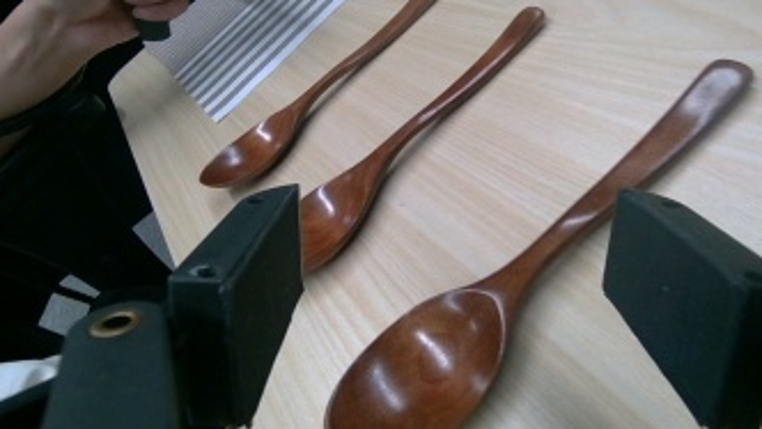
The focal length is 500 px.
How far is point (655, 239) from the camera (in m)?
0.084
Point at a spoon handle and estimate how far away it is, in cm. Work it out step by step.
Location: (721, 83)
Edge pixels: (496, 294), (743, 64)
Size in the image = sqrt((743 - 496)^2 + (294 - 64)^2) = 338 px
True size: about 11.5 cm
Depth = focal length * true size / size in the image = 500 * 11.5 / 338 = 17.0 cm
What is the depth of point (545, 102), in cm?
21.6
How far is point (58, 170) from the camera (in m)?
0.443
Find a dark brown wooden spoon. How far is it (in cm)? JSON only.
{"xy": [414, 384], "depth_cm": 15.9}
